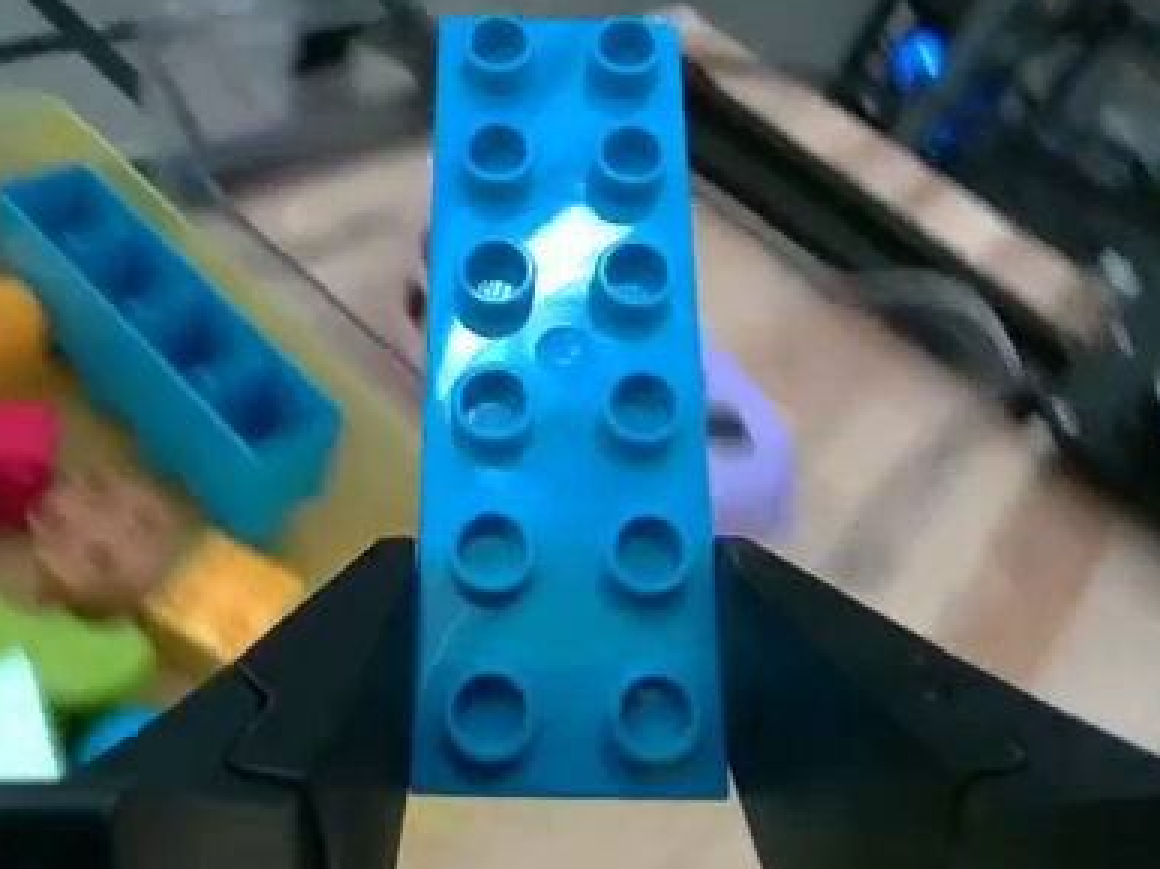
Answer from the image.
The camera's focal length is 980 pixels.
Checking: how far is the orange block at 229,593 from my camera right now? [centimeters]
26.9 cm.
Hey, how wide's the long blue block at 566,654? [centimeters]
3.1 cm.
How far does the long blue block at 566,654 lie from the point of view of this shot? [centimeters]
10.0 cm.
